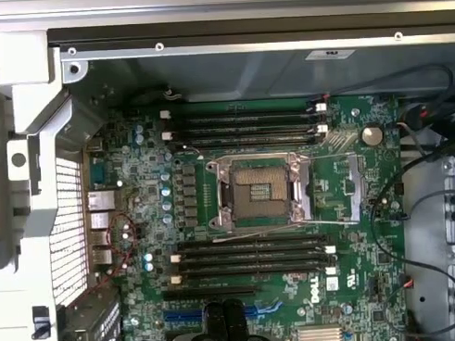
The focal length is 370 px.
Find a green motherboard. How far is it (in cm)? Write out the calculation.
Location: (310, 276)
Opposite edges: (113, 244), (370, 234)
Apparent size = √((370 - 113)² + (244 - 234)²) = 257 px
True size ≈ 25.2 cm
Distance = focal length × true size / apparent size = 370 × 25.2 / 257 = 36.3 cm
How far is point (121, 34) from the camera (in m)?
0.21
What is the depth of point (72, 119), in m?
0.23
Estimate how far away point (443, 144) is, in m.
0.34
